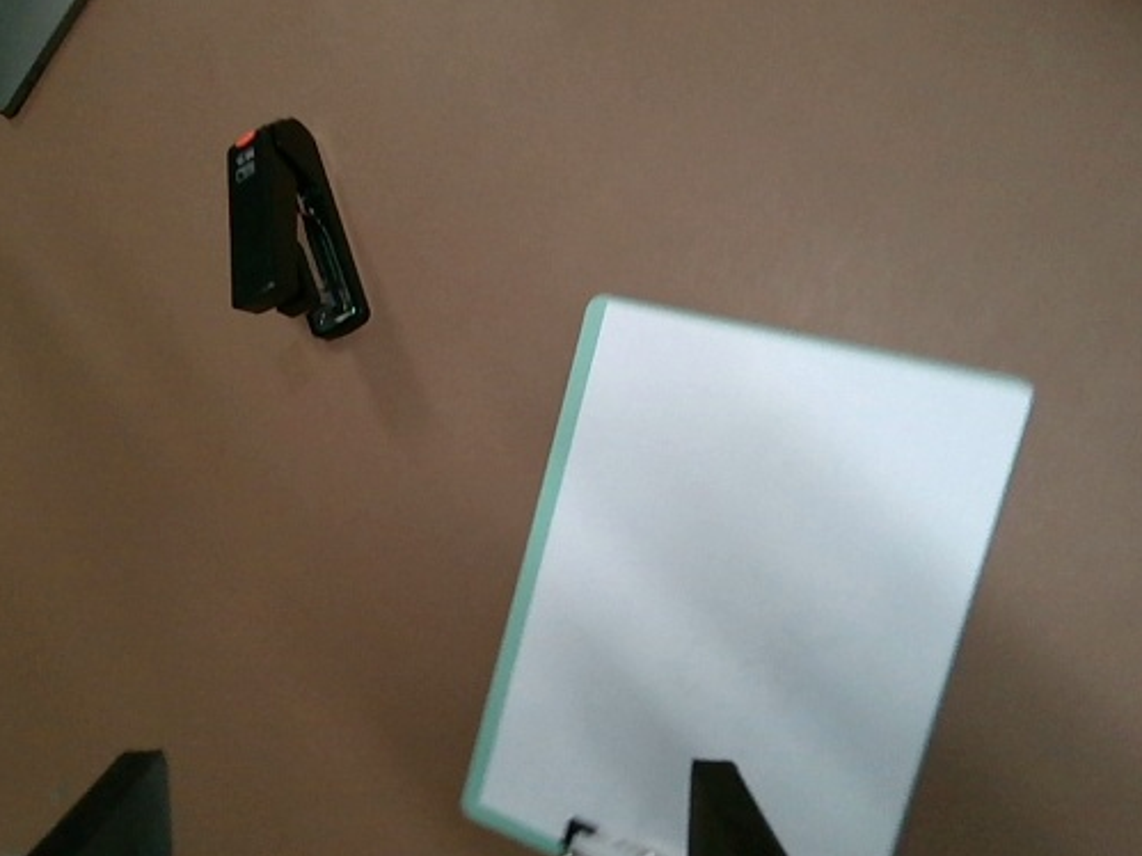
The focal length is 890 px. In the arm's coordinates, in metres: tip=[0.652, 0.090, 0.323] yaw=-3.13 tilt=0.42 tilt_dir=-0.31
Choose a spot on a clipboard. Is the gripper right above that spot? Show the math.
Clipboard: at (767, 511)
Spot straight below the gripper: (714, 575)
Offset right in the image ≈ 0.028 m
Offset up in the image ≈ 0.034 m
Image right, in the arm's axes = (cos(yaw), sin(yaw)) = (cos(-3.13), sin(-3.13)) = (-1.000, -0.012)
Image up, in the arm's axes = (-sin(yaw), cos(yaw)) = (0.012, -1.000)
Move = offset right × image right + offset up × image up = 0.028 × (-1.000, -0.012) + 0.034 × (0.012, -1.000) = (-0.028, -0.034) m
New position = tip + move = (0.652, 0.090) + (-0.028, -0.034) = (0.624, 0.056) m
Length of the move = √((-0.028)² + (-0.034)²) = 0.044 m
Lined up (within 0.02 m)? 0.044 ≥ 0.02, so no
